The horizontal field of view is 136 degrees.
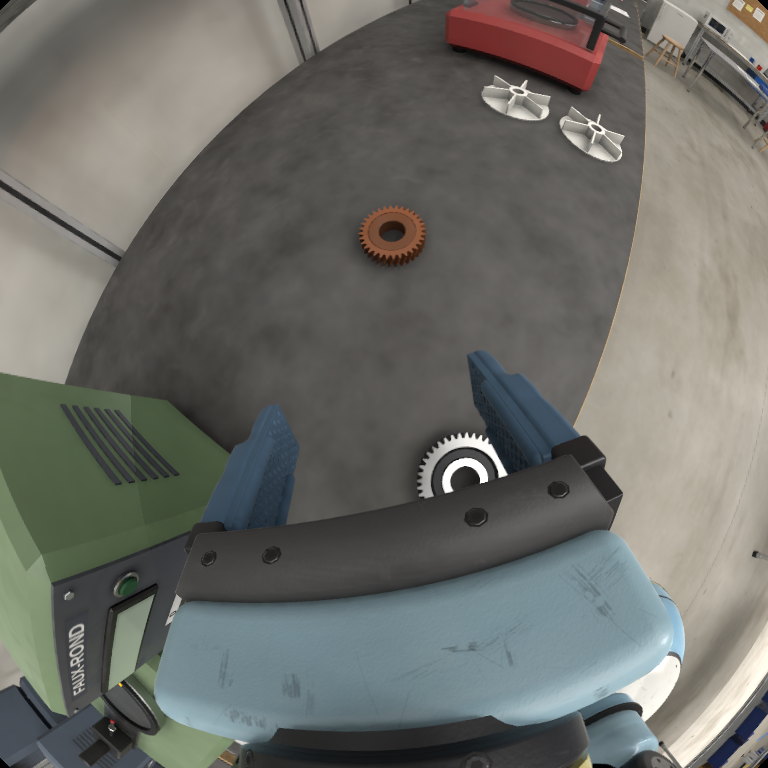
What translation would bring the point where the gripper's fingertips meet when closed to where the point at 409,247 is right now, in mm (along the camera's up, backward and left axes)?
(143, -143, -28)

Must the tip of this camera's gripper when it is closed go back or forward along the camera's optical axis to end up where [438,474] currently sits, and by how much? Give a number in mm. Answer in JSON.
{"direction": "forward", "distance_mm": 117}

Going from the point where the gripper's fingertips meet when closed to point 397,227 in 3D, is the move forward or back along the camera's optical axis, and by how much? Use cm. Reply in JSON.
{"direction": "forward", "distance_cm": 16.1}

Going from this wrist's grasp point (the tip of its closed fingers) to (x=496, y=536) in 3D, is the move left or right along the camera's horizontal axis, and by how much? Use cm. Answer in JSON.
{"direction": "right", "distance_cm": 2.3}

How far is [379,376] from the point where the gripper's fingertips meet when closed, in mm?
148

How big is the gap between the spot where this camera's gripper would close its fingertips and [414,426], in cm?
14.5

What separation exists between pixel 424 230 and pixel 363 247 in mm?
65

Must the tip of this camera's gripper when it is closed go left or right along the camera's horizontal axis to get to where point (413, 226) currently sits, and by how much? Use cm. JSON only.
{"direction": "right", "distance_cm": 3.3}

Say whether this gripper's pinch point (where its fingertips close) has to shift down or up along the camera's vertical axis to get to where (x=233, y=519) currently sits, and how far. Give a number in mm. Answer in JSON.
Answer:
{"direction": "down", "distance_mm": 32}

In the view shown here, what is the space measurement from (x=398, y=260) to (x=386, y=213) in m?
0.06

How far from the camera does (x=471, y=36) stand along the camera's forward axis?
0.31 m

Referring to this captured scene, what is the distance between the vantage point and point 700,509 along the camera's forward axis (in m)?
0.95

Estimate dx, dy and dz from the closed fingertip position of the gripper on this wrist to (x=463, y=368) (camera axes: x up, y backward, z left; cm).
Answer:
(2.4, -14.1, -7.7)

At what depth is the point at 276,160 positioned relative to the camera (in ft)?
1.16

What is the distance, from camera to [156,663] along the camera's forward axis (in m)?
0.16

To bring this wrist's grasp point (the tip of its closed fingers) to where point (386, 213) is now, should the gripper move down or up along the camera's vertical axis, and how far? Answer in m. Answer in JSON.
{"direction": "up", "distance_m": 0.187}

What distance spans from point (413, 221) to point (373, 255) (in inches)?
2.23

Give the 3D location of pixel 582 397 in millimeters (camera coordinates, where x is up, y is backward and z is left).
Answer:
(-13, -279, -197)

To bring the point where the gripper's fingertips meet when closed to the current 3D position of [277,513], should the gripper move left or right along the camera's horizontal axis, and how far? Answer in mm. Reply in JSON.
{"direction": "left", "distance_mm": 38}

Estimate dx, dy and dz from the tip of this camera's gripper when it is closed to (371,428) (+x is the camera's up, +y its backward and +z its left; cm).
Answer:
(-3.1, -14.2, 0.9)
